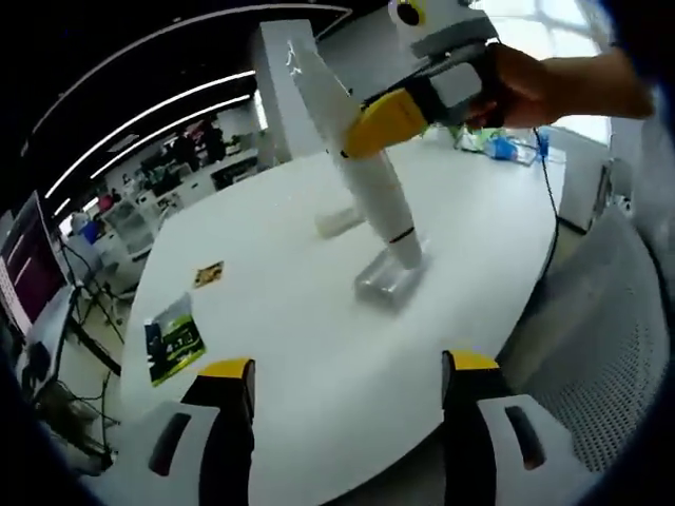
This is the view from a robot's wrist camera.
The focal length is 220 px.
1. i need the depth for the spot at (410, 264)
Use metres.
0.171
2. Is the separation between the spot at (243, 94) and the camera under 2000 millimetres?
no
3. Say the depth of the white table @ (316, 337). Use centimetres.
23.7
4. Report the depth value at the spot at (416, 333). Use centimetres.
21.8
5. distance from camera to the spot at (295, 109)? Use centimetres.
239.9
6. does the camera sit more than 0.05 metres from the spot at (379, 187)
yes
